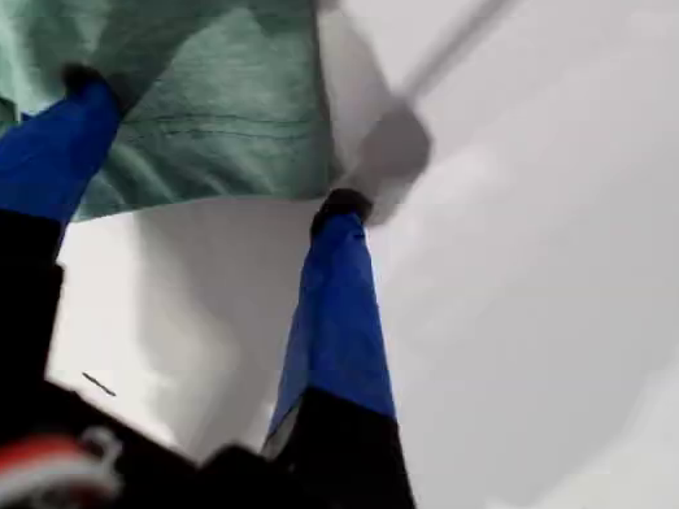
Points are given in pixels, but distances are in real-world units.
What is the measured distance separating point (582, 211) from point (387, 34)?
69 mm

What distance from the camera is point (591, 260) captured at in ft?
0.592

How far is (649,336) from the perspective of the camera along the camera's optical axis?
194mm

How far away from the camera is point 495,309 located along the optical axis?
199mm

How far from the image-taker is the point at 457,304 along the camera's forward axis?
0.661 feet

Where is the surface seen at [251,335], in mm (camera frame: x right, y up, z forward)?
(-32, -30, 233)

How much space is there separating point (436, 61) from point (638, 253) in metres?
0.077

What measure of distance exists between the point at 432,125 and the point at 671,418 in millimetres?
131

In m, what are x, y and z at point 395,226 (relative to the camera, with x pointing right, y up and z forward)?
(0.016, 0.008, 0.187)

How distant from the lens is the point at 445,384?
227 mm

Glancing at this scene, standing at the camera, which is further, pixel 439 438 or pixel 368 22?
pixel 439 438

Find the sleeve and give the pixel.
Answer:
[216,129]

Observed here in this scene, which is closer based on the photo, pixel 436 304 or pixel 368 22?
pixel 368 22

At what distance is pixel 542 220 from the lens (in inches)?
6.90

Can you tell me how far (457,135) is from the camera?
165mm

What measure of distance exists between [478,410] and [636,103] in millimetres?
124

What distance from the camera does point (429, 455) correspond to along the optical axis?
0.839ft
